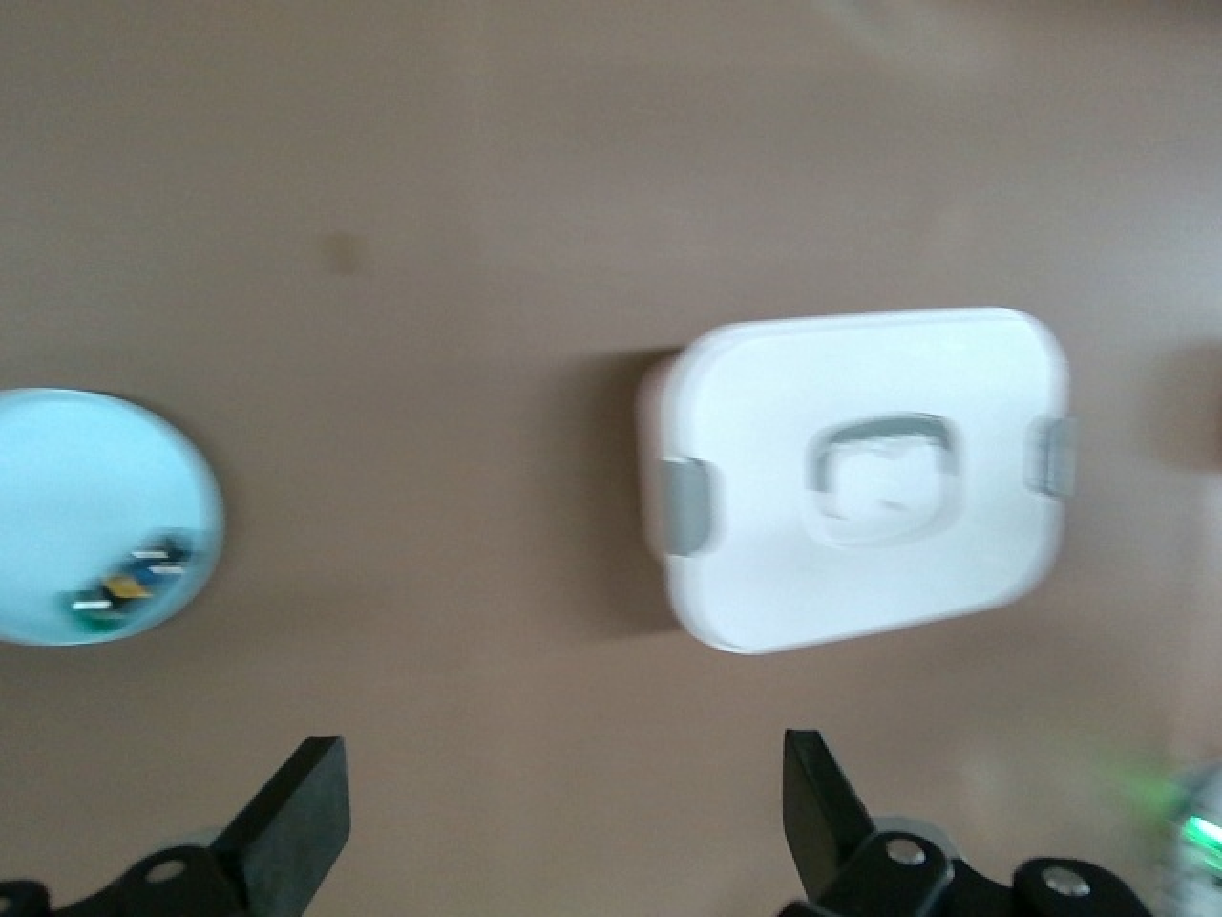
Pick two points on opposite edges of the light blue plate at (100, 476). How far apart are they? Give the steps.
True size ≈ 17.4 cm
Edges: (111, 398), (111, 639)
Size in pixels = 639 − 398 = 241 px
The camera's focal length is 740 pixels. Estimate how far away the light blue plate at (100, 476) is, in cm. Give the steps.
Depth = focal length × true size ÷ size in pixels = 740 × 17.4 ÷ 241 = 53.4 cm
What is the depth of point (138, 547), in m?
0.55
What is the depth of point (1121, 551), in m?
0.84
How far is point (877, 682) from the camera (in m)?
0.77
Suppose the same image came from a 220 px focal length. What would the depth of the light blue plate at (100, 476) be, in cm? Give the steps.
Depth = focal length × true size ÷ size in pixels = 220 × 17.4 ÷ 241 = 15.9 cm
